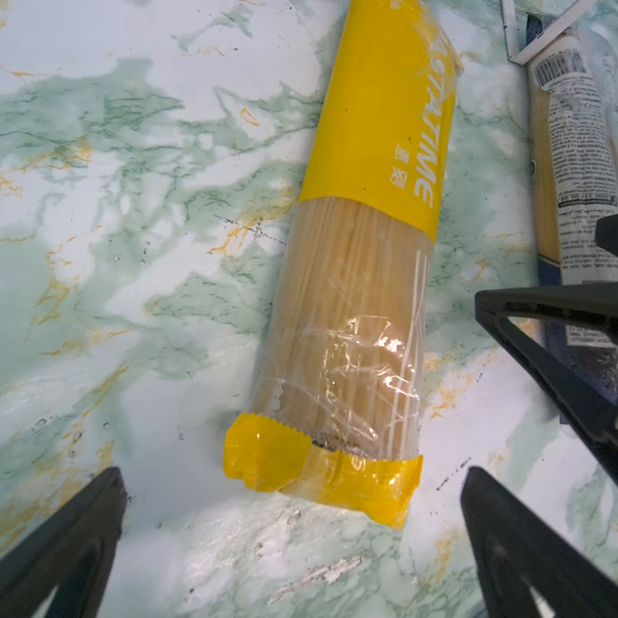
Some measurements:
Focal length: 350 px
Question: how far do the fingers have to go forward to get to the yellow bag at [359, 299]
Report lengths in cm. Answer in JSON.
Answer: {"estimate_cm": 6.8}

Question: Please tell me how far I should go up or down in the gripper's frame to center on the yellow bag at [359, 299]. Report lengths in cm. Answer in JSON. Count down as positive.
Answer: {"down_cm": -1.7}

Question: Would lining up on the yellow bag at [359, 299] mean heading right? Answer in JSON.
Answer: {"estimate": true}

